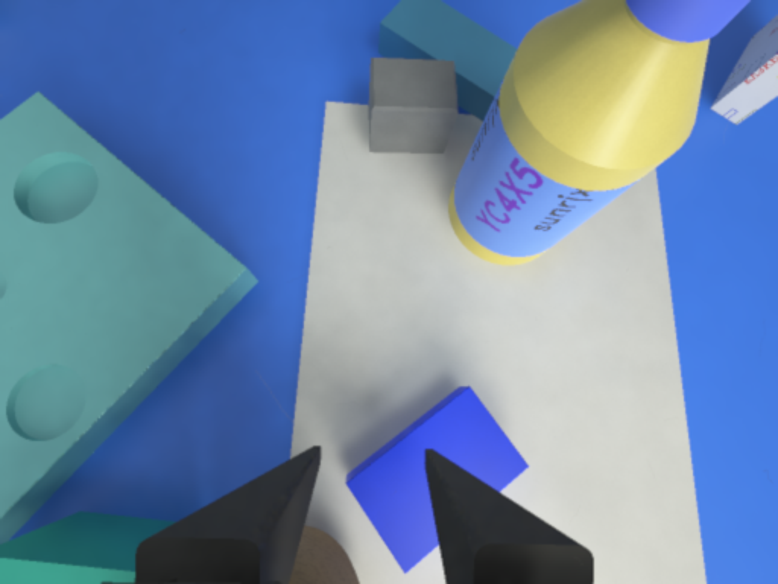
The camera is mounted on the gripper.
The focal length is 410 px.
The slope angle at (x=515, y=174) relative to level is 90°.
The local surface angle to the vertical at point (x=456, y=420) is 90°.
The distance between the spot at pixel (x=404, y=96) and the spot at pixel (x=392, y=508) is 198 mm.
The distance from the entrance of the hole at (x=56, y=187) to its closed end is 9 mm.
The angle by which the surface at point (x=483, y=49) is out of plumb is 90°.
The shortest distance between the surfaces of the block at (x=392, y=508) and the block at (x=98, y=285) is 101 mm.
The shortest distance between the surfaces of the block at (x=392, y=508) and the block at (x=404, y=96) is 137 mm.
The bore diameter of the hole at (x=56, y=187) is 39 mm.
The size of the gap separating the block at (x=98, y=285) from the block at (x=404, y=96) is 99 mm.
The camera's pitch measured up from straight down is 15°.
